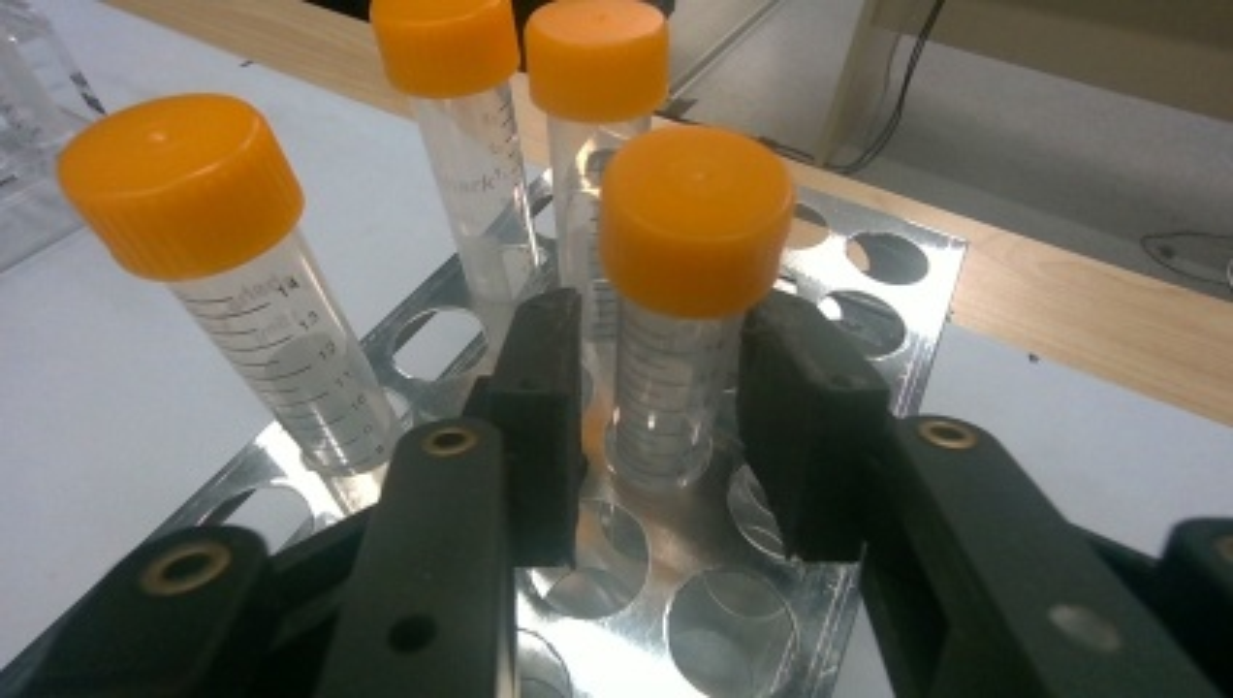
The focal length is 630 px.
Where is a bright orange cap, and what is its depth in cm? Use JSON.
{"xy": [178, 178], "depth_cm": 6.2}
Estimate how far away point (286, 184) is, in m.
0.071
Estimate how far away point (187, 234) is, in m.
0.064
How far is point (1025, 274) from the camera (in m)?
0.283
